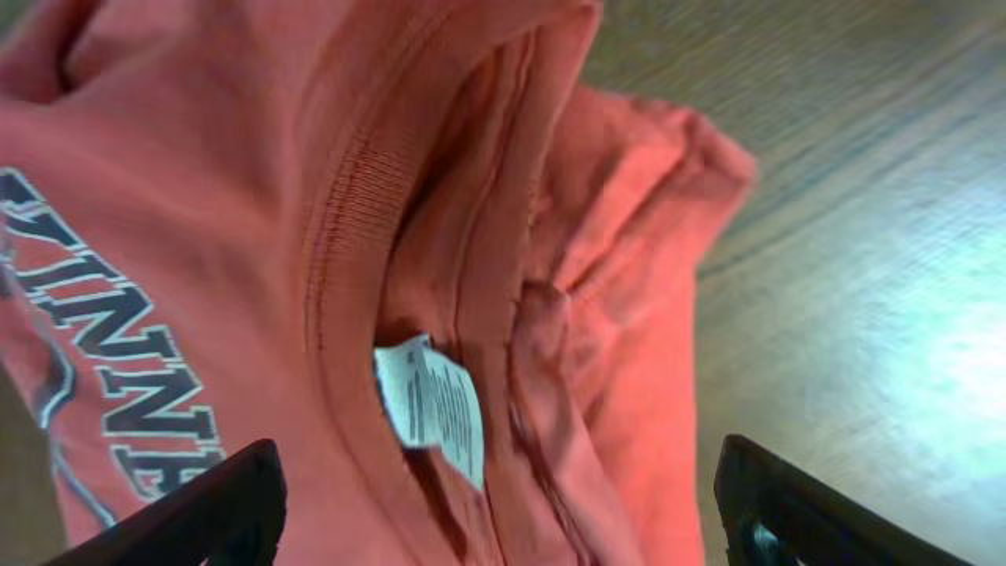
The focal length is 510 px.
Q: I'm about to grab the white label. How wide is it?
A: About 0.033 m across.
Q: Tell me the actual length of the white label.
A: It's 0.048 m long.
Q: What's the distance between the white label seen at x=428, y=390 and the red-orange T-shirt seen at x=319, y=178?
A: Somewhere around 0.084 m.
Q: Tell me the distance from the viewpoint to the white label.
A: 0.186 m, roughly.
